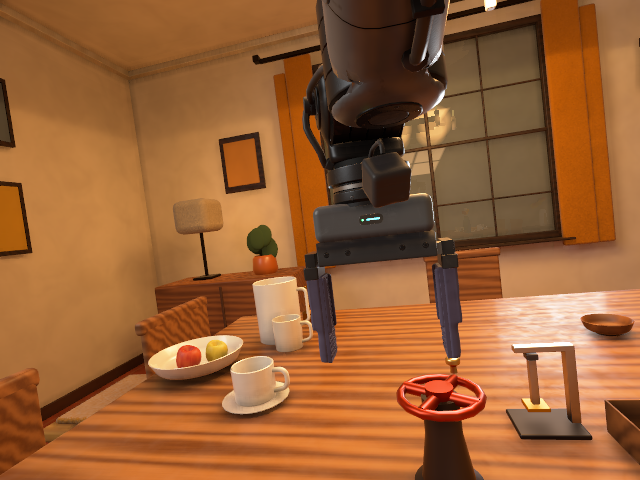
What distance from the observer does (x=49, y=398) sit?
8.664ft

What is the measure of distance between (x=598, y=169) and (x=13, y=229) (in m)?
4.40

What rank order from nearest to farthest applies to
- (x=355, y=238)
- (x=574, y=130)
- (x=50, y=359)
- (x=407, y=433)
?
(x=355, y=238) → (x=407, y=433) → (x=50, y=359) → (x=574, y=130)

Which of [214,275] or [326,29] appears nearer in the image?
[326,29]

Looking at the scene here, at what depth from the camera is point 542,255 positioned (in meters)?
3.10

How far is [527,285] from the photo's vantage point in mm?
3145

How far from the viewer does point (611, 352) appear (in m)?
0.81

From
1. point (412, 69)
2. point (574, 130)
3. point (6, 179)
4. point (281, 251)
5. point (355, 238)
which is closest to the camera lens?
point (412, 69)

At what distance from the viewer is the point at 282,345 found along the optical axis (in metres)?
1.08

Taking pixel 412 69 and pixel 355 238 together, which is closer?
pixel 412 69

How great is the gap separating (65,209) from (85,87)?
1202 millimetres

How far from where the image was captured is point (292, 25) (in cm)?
329.0

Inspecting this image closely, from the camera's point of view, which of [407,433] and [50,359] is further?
[50,359]

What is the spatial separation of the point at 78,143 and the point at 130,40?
1040 millimetres

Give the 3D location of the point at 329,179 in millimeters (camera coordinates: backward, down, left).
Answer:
(-295, -50, -8)

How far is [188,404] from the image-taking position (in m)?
0.82

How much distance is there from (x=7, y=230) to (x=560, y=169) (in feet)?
13.62

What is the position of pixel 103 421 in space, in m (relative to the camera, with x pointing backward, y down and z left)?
(-0.786, 0.401, 0.478)

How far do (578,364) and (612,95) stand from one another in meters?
3.17

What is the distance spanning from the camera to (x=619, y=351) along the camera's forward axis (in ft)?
2.67

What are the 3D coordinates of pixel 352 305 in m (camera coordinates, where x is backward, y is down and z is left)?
(-3.489, 0.642, -0.319)

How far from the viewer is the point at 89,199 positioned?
3183 millimetres

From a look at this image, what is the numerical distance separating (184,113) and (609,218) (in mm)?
4010
